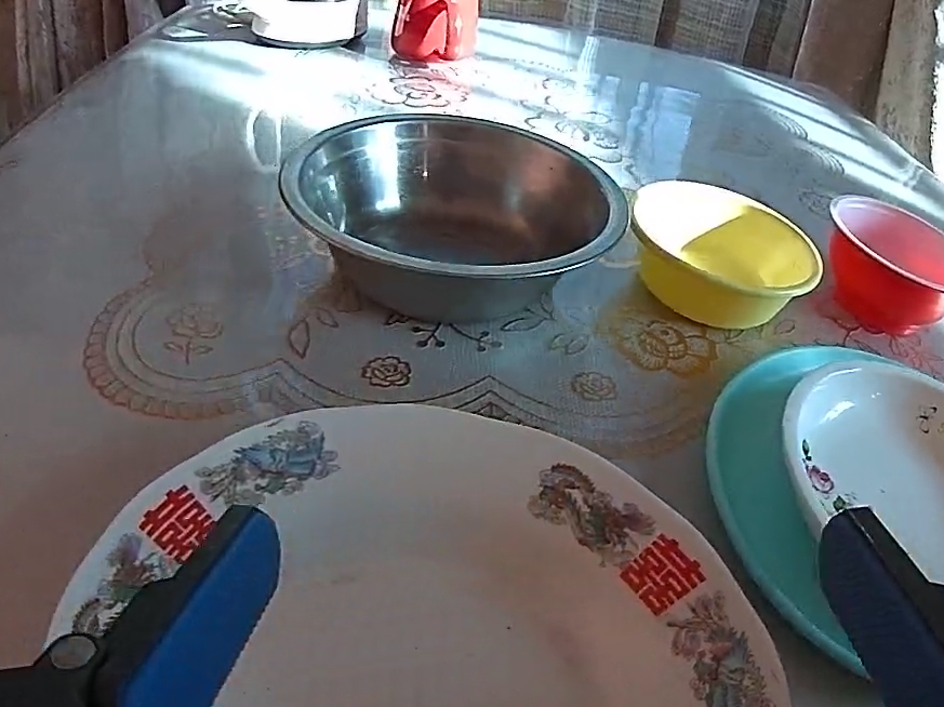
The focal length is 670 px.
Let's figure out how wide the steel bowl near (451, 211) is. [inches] Looks like 6.2 inches.
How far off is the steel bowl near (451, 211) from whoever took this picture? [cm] It's about 38.3 centimeters away.
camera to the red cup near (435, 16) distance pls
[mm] The depth is 604 millimeters.
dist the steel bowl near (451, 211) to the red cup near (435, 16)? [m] Close to 0.327 meters.
